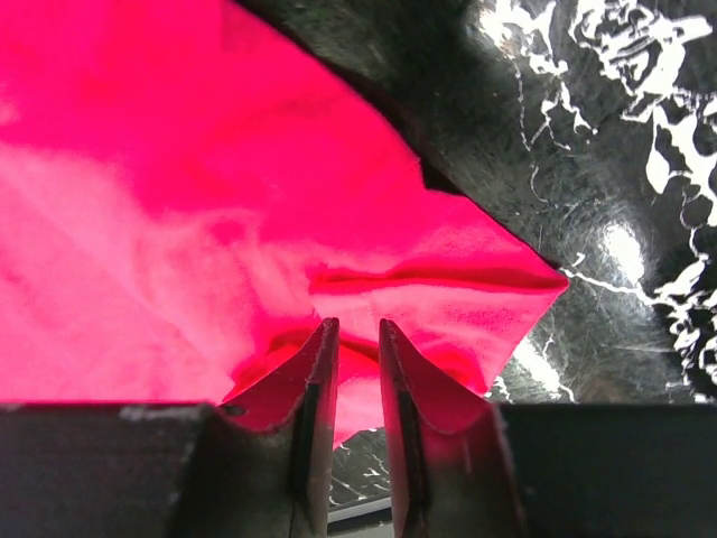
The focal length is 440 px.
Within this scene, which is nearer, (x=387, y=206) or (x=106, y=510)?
(x=106, y=510)

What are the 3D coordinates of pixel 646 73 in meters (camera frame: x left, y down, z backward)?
(-0.081, -0.057, -0.124)

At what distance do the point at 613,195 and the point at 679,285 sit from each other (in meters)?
0.054

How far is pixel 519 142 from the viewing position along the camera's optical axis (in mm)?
141

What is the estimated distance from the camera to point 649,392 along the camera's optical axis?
215 mm

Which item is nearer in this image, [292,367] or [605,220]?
[292,367]

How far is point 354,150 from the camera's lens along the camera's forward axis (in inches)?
5.36

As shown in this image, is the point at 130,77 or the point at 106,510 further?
the point at 130,77

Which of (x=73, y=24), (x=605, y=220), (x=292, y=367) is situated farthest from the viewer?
(x=605, y=220)

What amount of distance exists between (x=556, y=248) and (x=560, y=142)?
0.043m

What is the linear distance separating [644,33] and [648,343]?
13.2cm

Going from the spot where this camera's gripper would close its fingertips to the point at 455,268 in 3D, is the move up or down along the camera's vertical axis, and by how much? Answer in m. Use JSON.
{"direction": "up", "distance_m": 0.021}

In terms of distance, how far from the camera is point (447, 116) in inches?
5.43

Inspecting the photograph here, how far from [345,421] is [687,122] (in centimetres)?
17.9

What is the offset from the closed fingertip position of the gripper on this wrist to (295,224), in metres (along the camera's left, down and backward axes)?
(0.023, -0.037, -0.011)

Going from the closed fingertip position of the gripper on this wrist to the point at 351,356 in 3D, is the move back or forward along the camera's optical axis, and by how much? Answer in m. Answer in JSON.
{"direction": "forward", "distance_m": 0.045}

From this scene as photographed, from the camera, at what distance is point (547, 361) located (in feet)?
0.680

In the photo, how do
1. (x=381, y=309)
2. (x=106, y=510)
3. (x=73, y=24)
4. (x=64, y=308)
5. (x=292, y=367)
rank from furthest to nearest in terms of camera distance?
(x=64, y=308)
(x=381, y=309)
(x=73, y=24)
(x=292, y=367)
(x=106, y=510)

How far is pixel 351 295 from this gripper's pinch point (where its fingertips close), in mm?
29

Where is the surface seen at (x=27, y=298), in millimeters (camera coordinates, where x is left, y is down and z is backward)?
(163, 12, -211)

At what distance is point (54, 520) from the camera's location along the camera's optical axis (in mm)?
29

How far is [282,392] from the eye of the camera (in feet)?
0.283

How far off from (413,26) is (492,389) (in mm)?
172

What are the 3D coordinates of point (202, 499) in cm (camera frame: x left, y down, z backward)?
(1.6, 2.2, -4.2)

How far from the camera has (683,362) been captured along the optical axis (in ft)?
0.652

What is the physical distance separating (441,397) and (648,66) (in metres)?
0.113

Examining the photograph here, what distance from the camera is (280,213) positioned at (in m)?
0.156
